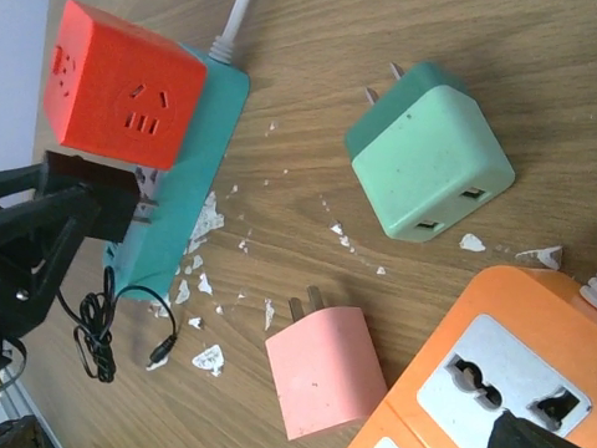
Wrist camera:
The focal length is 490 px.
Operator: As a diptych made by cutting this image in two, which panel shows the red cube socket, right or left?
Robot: Left
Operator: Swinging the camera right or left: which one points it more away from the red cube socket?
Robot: Right
